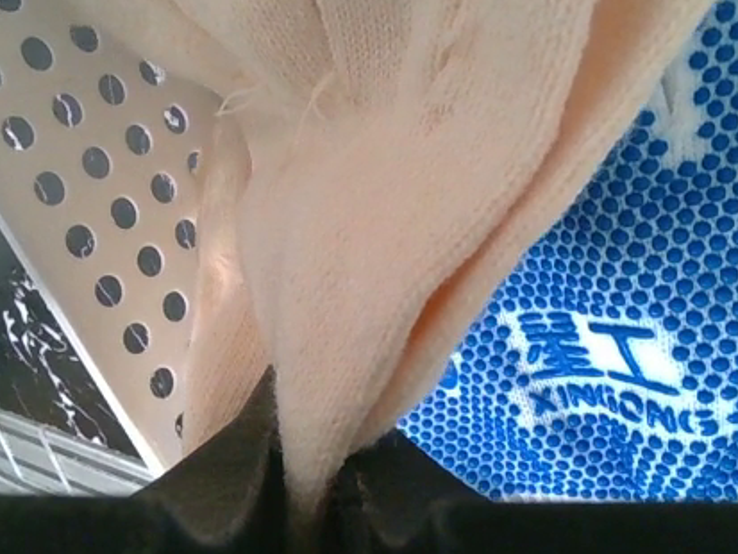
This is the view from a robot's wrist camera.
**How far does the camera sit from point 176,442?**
about 19.1 cm

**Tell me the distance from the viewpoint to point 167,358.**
about 19.1 cm

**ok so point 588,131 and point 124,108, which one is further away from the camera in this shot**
point 124,108

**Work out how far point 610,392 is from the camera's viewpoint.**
about 16.9 cm

